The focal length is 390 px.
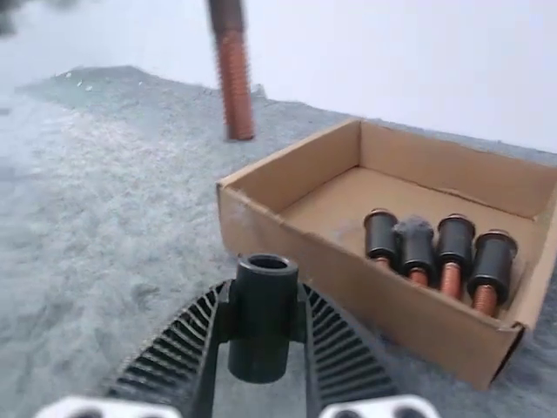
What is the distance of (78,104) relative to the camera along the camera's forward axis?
0.47 metres

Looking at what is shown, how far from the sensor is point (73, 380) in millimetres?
151

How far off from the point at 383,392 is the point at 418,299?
0.08 meters

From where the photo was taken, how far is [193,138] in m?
0.38

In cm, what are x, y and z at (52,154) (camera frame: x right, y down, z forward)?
(-20.2, -4.7, 33.8)

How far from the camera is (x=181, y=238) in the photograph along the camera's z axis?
0.765ft

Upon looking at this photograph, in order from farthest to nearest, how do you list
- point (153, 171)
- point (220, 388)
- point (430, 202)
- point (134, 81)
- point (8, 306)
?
point (134, 81) > point (153, 171) > point (430, 202) > point (8, 306) > point (220, 388)

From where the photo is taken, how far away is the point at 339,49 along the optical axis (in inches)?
16.55

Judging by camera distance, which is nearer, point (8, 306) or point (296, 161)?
point (8, 306)

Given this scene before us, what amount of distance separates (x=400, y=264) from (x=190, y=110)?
33.5 cm

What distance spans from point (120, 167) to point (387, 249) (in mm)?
224

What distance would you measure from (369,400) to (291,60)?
1.430 feet

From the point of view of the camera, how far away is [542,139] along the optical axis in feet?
1.17

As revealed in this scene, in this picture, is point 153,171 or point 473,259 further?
point 153,171

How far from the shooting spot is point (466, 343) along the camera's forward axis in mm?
146

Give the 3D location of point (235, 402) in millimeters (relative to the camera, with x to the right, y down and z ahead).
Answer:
(-19, 71, 145)

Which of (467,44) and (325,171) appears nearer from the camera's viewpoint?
(325,171)

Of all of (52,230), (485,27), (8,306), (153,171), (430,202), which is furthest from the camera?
(485,27)

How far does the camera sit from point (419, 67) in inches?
15.22

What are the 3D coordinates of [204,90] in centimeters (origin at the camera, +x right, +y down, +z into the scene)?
(-11.1, -16.1, 53.0)

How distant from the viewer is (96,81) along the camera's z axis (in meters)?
0.56

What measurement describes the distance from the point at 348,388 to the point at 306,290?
0.04 meters

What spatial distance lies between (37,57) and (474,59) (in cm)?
75.3
